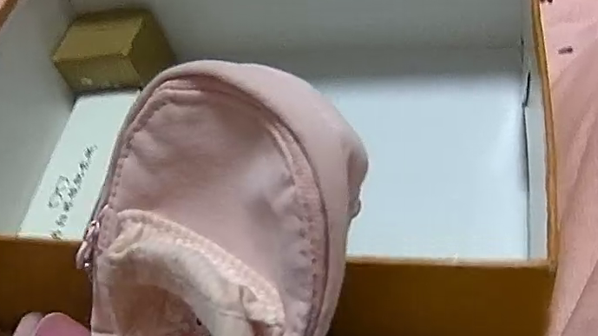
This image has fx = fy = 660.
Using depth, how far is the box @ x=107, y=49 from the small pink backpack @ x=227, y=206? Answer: 29 cm
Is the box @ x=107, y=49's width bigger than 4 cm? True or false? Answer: true
